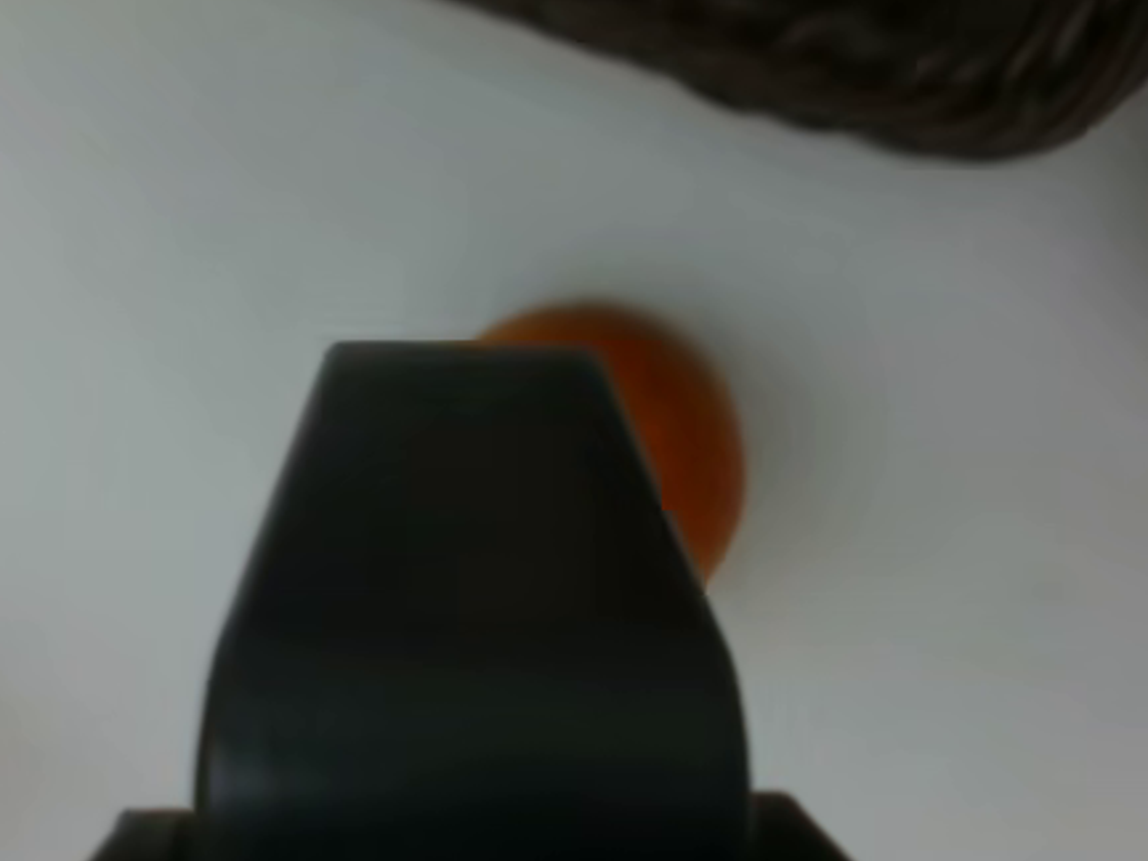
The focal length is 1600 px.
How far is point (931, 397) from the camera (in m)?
0.345
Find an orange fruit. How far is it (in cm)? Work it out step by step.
Pixel: (676, 399)
Edge pixels: (552, 306), (741, 508)
Apparent size = sqrt((741 - 552)^2 + (508 - 306)^2) = 277 px
Physical size ≈ 6.0 cm
Distance = focal length * physical size / apparent size = 1600 * 6.0 / 277 = 34.7 cm
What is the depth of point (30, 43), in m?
0.370
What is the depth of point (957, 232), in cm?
34.5
